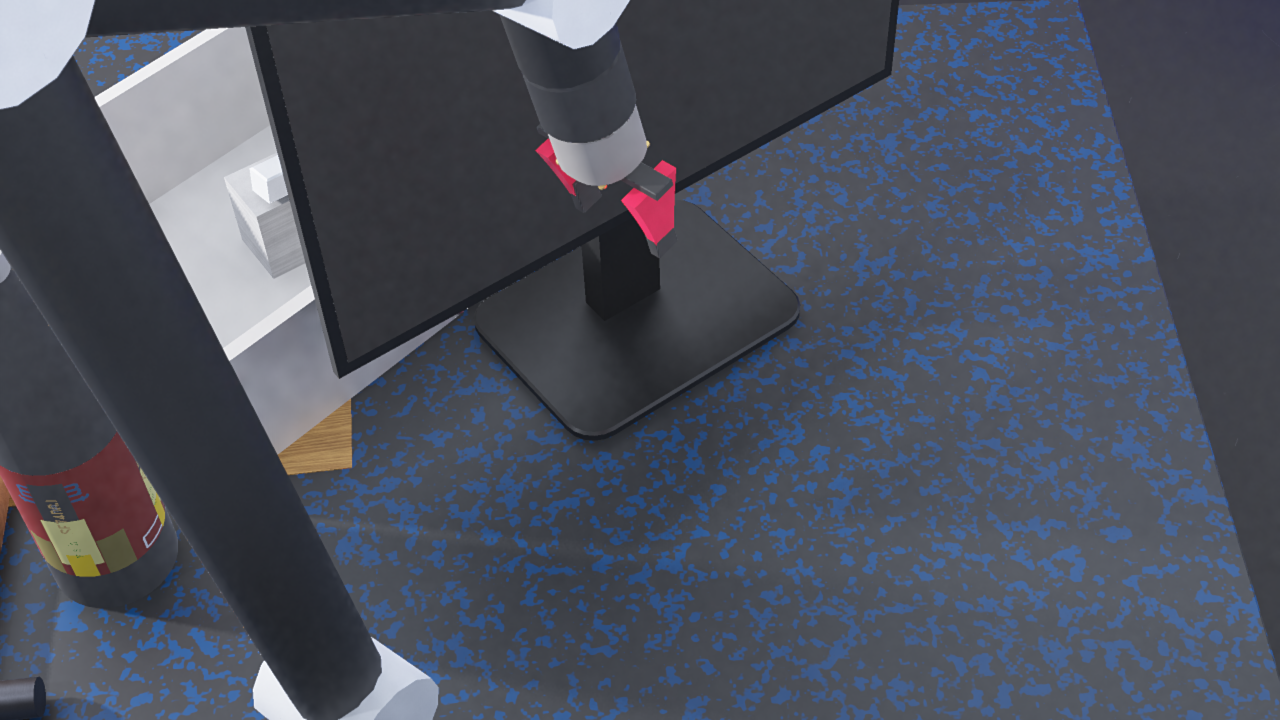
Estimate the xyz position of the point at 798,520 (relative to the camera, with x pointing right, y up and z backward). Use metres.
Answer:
(0.113, -0.115, -1.230)

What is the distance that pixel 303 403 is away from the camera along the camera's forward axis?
127.2cm

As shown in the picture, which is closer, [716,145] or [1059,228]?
[716,145]

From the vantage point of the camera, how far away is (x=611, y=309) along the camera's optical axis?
1.342 meters

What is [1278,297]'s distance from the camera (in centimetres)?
217.5

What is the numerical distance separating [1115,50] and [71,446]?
1835 millimetres

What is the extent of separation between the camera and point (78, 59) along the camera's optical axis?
5.207ft

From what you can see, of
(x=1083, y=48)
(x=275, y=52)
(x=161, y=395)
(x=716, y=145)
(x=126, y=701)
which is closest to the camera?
(x=161, y=395)

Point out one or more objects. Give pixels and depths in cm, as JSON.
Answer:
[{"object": "monitor", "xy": [483, 211], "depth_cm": 116.0}]

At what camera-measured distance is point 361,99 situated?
102.9cm

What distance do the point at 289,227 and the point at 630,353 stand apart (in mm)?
293

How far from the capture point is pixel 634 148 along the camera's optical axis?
95.8 cm

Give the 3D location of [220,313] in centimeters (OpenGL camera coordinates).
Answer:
(-33.4, 3.7, -137.1)

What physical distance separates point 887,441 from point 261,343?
45.9 centimetres

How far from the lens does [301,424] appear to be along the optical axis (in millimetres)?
1284

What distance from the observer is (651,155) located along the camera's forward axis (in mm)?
1236

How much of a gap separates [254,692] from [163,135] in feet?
1.952

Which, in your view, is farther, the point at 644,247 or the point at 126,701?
the point at 644,247
